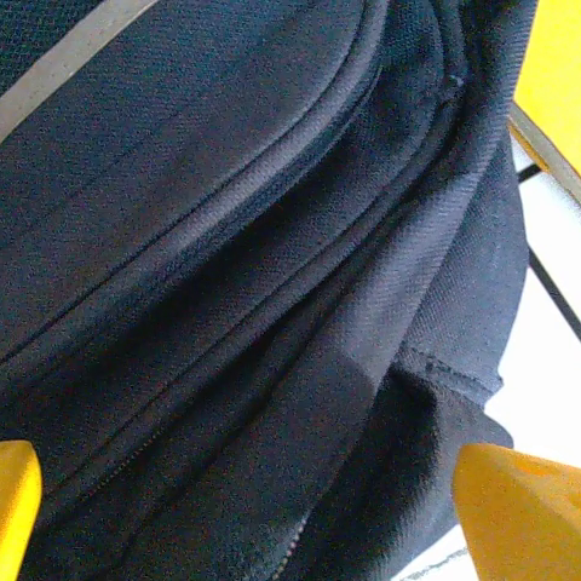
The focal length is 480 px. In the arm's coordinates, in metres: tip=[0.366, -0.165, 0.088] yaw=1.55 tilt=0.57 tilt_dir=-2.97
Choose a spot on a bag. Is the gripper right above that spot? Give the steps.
Bag: at (270, 326)
Going straight down, the gripper lands at: (246, 464)
Error right in the picture ≈ 0.005 m
Error up in the picture ≈ 0.028 m
Picture right, in the arm's axes = (cos(yaw), sin(yaw)) = (cos(1.55), sin(1.55)) = (0.021, 1.000)
Picture up, in the arm's axes = (-sin(yaw), cos(yaw)) = (-1.000, 0.021)
Move = error right × picture right + error up × picture up = 0.005 × (0.021, 1.000) + 0.028 × (-1.000, 0.021) = (-0.028, 0.006) m
Target = tip + move = (0.366, -0.165) + (-0.028, 0.006) = (0.338, -0.159) m
Length of the move = √((-0.028)² + 0.006²) = 0.029 m
Lined up (within 0.02 m)? 0.029 ≥ 0.02, so no
